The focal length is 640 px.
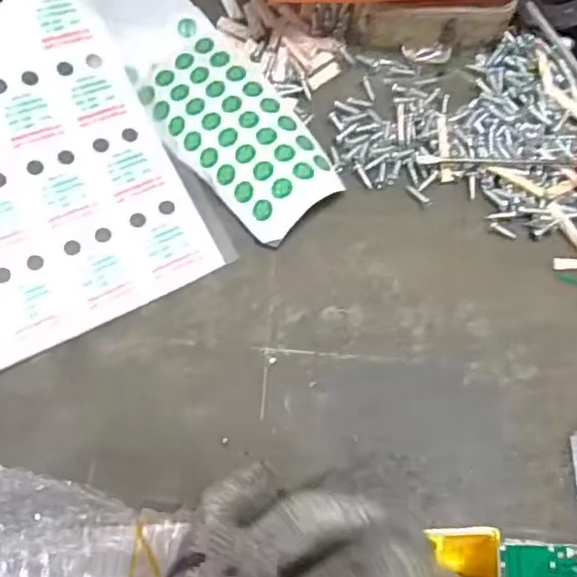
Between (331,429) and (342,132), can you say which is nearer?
(331,429)

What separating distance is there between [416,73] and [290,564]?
0.819ft

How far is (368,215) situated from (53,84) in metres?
0.162

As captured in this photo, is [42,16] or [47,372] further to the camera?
[42,16]

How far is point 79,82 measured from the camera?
306mm

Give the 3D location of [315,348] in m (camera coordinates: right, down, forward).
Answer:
(0.012, 0.026, 0.282)

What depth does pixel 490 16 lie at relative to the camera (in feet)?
1.032

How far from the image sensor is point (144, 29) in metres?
0.320

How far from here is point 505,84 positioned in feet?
1.076

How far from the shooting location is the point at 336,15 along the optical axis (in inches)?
13.33

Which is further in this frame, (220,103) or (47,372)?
(220,103)

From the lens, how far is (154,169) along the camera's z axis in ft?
0.997

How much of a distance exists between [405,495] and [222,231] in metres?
0.140

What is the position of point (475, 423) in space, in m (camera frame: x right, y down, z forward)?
(0.079, 0.057, 0.274)

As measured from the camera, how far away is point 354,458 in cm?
26.7

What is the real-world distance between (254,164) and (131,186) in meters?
0.059

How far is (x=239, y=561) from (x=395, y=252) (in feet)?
0.536

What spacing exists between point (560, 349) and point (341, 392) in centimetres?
9.8

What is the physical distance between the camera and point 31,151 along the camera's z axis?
29.2 cm

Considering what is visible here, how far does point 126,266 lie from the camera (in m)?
0.288

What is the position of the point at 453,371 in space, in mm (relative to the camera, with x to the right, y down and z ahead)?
(71, 36, 281)
